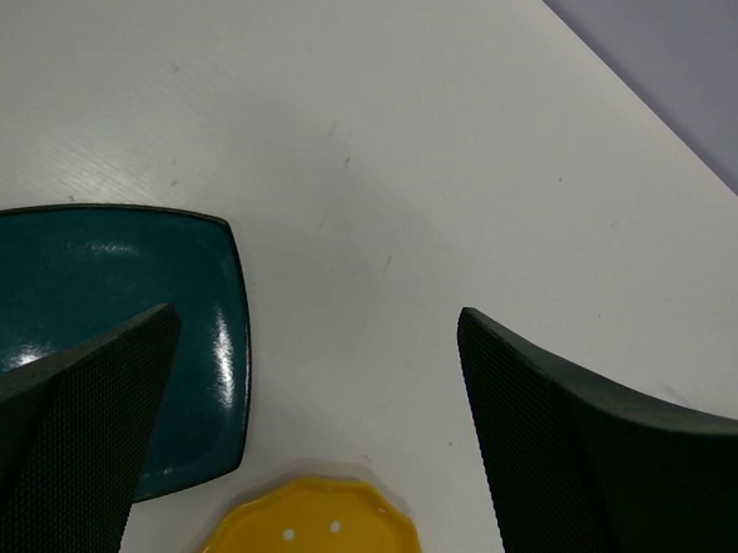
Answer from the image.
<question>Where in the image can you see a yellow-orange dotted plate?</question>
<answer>(312, 522)</answer>
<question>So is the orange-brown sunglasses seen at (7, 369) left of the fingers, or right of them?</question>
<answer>not in this picture</answer>
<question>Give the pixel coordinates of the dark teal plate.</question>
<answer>(74, 315)</answer>
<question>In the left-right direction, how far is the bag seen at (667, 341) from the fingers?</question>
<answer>not in frame</answer>
